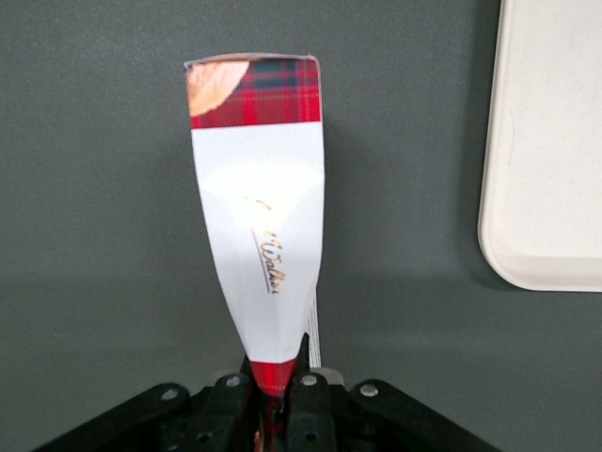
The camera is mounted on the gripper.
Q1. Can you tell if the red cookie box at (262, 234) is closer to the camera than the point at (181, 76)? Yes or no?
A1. Yes.

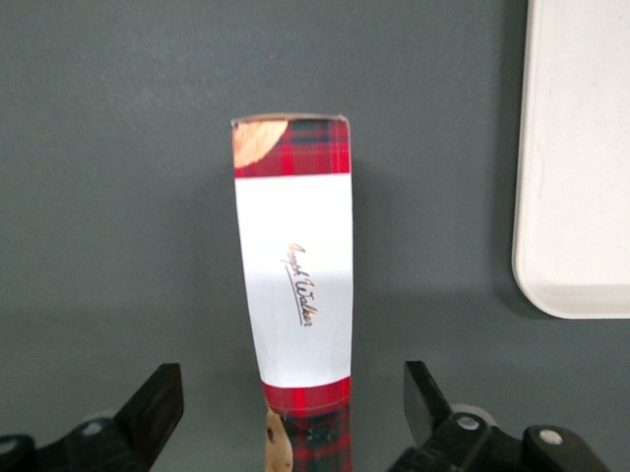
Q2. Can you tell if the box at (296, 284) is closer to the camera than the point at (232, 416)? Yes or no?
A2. Yes.

